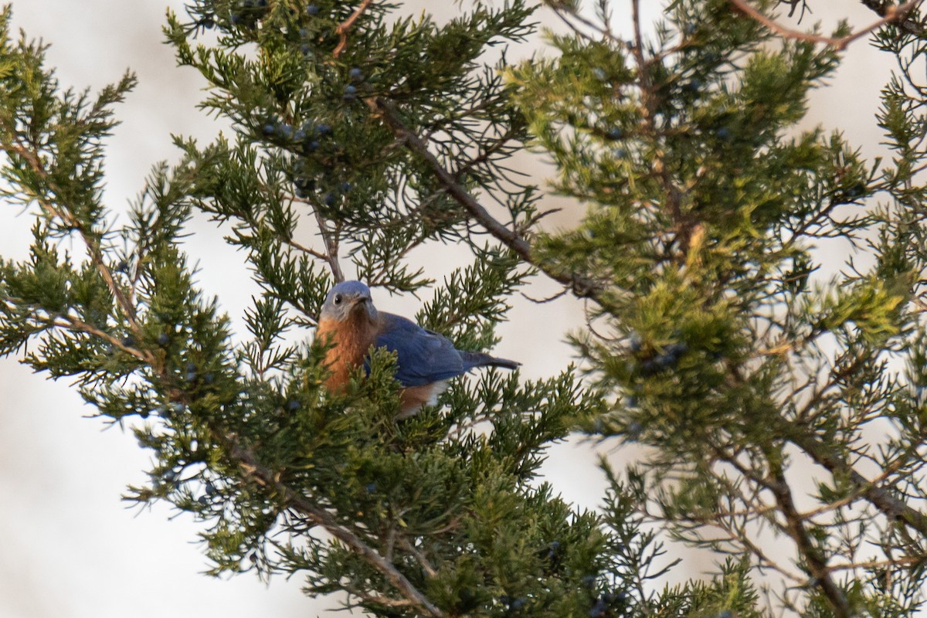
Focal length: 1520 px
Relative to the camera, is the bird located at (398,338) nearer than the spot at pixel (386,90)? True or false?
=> false
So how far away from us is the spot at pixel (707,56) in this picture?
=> The spot at pixel (707,56) lies at roughly 0.616 m from the camera.
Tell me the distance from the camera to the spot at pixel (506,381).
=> The z-distance from the camera to the spot at pixel (506,381) is 0.837 m.
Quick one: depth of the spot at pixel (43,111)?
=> The camera depth at the spot at pixel (43,111) is 0.711 m.
